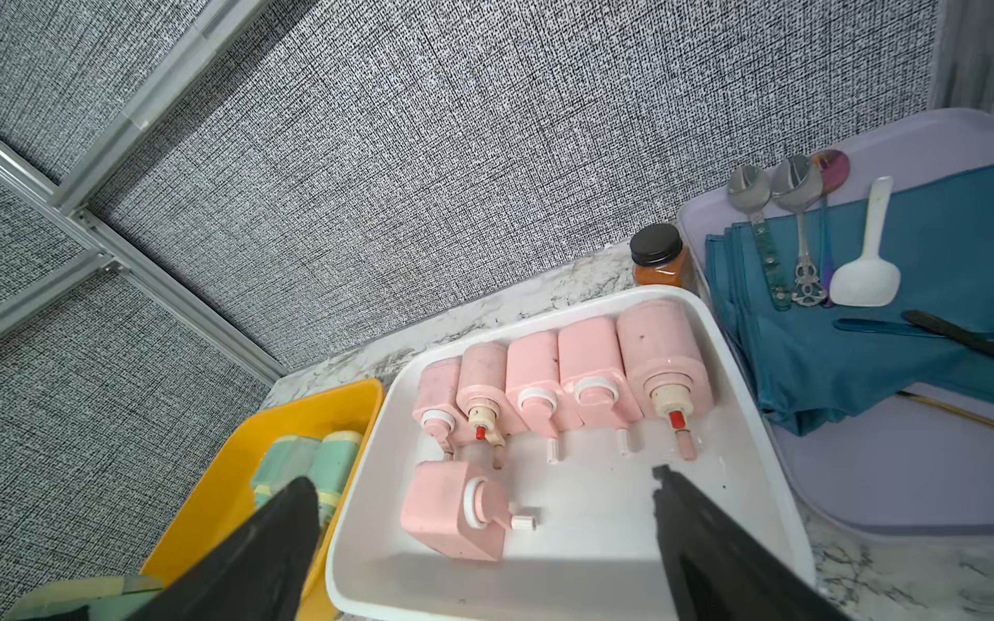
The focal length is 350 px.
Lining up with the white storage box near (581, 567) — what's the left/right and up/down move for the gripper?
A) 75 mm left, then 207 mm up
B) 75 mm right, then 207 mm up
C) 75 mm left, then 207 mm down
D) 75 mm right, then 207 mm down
D
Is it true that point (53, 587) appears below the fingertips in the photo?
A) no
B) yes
B
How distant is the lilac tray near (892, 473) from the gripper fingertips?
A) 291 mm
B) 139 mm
A
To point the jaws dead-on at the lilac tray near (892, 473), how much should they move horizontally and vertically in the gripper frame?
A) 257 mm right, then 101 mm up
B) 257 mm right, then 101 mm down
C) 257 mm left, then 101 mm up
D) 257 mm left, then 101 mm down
B
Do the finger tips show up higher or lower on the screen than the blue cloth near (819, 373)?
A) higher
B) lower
B
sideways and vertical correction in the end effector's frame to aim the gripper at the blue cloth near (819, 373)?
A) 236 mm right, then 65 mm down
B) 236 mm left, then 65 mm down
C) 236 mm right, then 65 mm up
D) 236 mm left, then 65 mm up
A
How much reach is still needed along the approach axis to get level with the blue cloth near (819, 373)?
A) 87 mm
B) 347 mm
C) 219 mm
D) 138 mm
D
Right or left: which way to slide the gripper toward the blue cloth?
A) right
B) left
A
